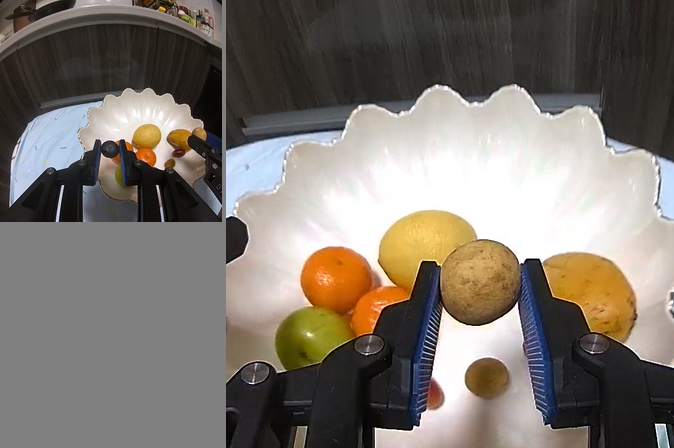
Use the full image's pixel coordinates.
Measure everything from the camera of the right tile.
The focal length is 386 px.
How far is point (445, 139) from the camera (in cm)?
30.6
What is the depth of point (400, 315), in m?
0.09
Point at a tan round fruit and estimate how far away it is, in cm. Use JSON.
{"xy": [479, 280], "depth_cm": 10.6}
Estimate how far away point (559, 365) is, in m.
0.07
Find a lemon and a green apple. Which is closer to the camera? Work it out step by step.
Lemon: at (426, 243), depth ≈ 21.0 cm
Green apple: at (310, 337), depth ≈ 17.4 cm
Comparison: 17.4 < 21.0
Closer: green apple
